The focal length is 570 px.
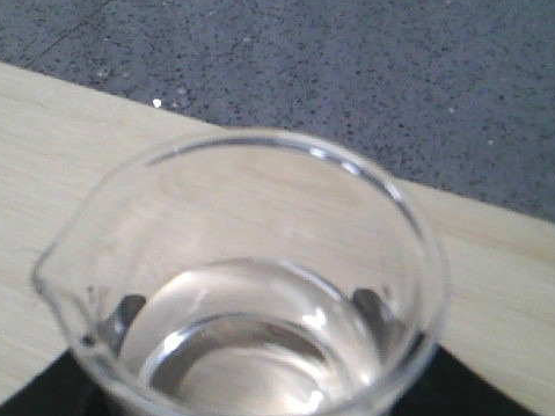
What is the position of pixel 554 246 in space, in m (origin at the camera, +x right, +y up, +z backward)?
(0.077, -0.010, -0.164)

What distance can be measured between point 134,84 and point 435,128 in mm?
126

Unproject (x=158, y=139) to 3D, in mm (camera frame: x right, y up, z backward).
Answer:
(-40, 23, -187)

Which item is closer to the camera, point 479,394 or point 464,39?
point 479,394

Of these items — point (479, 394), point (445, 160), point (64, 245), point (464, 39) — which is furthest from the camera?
point (464, 39)

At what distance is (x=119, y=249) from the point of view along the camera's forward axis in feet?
0.501

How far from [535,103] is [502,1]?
0.088 metres

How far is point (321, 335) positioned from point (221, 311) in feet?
0.069

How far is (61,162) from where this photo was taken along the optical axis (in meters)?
0.178

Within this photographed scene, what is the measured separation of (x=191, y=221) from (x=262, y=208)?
22mm

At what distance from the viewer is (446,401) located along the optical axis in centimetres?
7.7

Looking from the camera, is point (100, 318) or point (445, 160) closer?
point (100, 318)

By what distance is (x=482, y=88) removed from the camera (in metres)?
0.248

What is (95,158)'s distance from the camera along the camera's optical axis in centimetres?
18.0

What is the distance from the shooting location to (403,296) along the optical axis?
0.149 metres

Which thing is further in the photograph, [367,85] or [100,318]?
[367,85]

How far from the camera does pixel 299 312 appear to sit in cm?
11.8

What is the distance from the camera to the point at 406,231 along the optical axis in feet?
0.540

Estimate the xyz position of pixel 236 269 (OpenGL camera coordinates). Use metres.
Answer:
(-0.009, -0.013, -0.121)

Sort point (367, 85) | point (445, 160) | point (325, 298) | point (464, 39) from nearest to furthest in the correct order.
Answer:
1. point (325, 298)
2. point (445, 160)
3. point (367, 85)
4. point (464, 39)

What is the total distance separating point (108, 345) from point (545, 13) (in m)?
0.288

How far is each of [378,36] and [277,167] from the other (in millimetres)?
127

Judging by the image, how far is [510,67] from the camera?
0.853 feet
